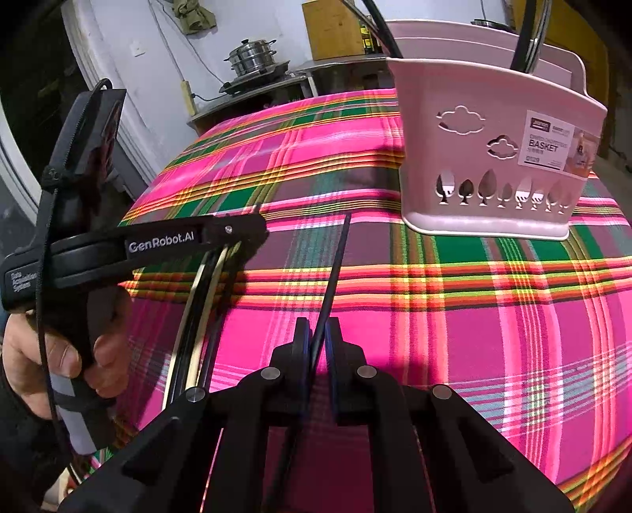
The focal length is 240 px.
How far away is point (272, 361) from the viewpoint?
8.7cm

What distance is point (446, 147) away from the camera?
10.3 cm

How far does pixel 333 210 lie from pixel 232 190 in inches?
5.53

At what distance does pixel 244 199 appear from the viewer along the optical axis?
238mm

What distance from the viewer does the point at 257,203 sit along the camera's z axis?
0.735 ft

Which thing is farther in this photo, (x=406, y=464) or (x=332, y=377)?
(x=332, y=377)

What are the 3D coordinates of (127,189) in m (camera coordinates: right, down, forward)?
(-1.753, -0.713, 1.696)

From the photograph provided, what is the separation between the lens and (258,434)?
5.2 centimetres

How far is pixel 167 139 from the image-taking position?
1.01 metres

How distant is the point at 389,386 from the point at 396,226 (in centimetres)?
11.7

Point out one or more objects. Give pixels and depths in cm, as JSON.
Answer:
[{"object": "pink basket", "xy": [494, 166], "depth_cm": 10.0}, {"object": "black chopstick", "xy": [334, 264], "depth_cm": 15.5}]

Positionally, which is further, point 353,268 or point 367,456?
point 353,268

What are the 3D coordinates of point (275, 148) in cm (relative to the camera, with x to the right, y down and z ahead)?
(-5.3, -15.5, 29.6)

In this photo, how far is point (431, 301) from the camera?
12.1 centimetres

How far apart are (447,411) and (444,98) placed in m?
0.13

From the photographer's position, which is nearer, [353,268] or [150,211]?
[353,268]

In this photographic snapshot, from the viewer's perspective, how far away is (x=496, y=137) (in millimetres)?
86

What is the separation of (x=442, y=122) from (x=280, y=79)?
1.23 m
